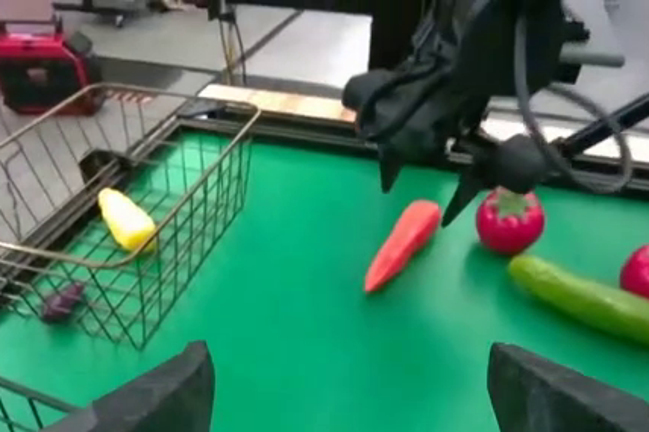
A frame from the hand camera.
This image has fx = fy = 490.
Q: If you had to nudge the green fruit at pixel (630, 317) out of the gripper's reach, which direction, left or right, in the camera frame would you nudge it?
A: right
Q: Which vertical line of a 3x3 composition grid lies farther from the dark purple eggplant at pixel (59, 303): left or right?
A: right
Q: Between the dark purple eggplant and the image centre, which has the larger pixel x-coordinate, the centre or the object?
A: the centre
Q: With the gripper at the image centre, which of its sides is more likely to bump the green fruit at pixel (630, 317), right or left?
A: right
